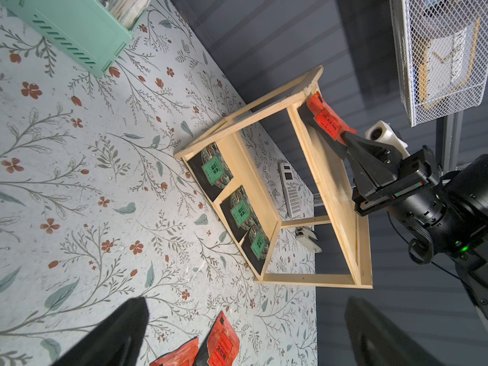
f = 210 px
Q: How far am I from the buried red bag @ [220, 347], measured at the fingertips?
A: approximately 32.7 cm
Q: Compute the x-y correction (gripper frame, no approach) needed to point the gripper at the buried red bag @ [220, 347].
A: 4.0 cm to the left, then 29.3 cm down
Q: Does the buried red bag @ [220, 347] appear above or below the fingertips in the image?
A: below
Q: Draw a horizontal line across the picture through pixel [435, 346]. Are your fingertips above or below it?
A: above
